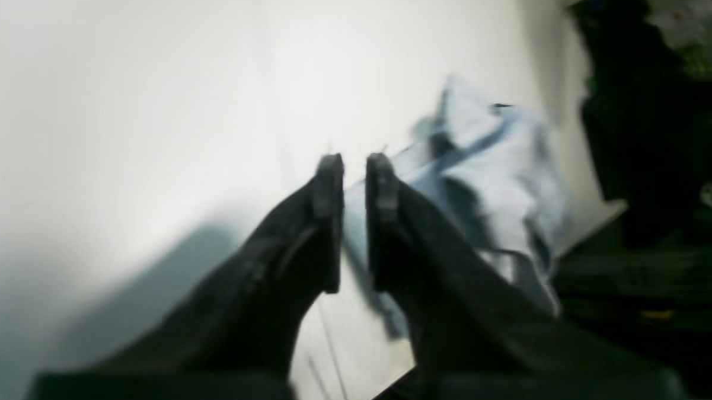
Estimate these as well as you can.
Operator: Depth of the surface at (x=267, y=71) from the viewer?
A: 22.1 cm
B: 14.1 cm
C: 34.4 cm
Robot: A: 22.1 cm
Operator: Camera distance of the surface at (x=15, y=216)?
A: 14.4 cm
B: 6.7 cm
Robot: A: 14.4 cm
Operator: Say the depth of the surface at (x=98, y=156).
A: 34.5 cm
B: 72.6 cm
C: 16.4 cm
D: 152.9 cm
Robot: C: 16.4 cm
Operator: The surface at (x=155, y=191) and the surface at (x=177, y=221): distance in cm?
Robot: 2.0 cm
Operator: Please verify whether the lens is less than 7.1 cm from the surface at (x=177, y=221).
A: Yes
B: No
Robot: B: No
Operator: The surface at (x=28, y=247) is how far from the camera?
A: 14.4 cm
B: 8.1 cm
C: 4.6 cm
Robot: A: 14.4 cm
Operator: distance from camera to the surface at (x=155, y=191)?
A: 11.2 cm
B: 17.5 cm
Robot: B: 17.5 cm
